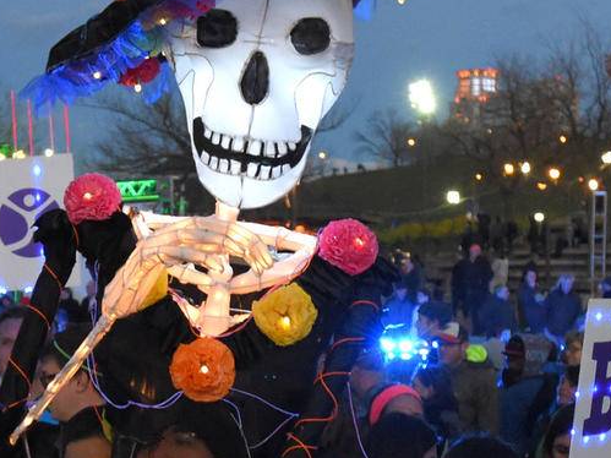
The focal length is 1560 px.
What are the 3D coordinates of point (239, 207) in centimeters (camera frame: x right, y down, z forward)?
(-22, -7, 523)

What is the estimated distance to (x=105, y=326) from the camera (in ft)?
15.4

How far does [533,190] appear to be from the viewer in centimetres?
7305

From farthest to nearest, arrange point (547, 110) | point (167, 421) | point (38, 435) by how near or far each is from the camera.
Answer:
point (547, 110)
point (38, 435)
point (167, 421)

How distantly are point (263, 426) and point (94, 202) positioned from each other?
2.94 ft

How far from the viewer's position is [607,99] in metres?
68.4

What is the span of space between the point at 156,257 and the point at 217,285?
210mm

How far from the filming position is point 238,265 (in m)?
4.96

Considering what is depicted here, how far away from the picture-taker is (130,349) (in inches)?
186

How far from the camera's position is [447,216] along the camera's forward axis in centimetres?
6929

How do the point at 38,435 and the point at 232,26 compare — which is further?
the point at 38,435

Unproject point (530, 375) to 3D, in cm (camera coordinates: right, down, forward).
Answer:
(171, 113, 1223)

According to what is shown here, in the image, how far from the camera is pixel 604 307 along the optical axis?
6334 millimetres

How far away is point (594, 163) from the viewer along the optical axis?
65.3m

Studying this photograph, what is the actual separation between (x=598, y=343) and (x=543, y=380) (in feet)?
15.9

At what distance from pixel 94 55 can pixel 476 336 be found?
57.3 feet

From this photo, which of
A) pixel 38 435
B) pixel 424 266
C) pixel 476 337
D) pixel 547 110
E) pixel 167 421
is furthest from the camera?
pixel 547 110

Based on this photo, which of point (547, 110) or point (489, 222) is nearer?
point (489, 222)

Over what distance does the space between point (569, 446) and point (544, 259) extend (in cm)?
4336

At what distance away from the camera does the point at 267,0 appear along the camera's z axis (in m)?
5.19

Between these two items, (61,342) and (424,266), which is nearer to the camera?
(61,342)

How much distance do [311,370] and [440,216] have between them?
65417mm

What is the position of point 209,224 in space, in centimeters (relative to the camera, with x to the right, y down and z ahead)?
(-30, -1, 494)
